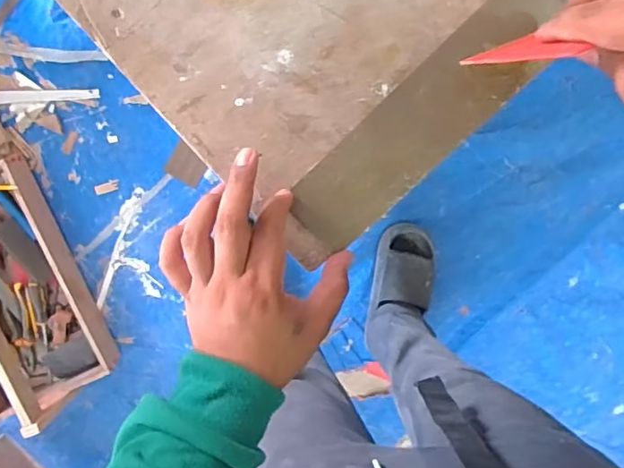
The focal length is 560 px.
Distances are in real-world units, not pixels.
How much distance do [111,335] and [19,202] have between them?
33.1 centimetres

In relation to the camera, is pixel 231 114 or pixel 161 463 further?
pixel 231 114

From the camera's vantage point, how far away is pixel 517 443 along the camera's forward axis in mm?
604

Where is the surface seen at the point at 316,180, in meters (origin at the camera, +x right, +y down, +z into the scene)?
(0.001, -0.040, 0.408)

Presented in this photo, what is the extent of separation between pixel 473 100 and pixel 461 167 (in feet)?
2.654

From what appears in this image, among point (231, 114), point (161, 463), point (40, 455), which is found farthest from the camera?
point (40, 455)

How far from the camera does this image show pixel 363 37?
1.300 ft

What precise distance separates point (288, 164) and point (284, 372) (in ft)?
0.476

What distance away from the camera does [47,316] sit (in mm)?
1114

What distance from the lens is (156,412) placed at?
1.200 feet

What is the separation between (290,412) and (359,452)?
130 mm

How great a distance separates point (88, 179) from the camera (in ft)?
3.675

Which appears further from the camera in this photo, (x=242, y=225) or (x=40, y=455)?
(x=40, y=455)

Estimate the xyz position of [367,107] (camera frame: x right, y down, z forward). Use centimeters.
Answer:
(3.8, -9.1, 40.5)

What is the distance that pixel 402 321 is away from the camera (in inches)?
43.08

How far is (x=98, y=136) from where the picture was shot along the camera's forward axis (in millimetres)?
1101

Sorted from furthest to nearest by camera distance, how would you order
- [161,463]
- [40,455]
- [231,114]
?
[40,455], [231,114], [161,463]

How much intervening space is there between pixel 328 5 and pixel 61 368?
102.7cm

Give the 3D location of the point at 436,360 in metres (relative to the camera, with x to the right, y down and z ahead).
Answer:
(0.197, 0.203, 0.965)

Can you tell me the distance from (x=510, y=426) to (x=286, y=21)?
51.0 centimetres

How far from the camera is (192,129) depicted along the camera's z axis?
39.3 cm

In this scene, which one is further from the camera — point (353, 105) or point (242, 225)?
point (353, 105)

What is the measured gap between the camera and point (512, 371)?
1266 millimetres
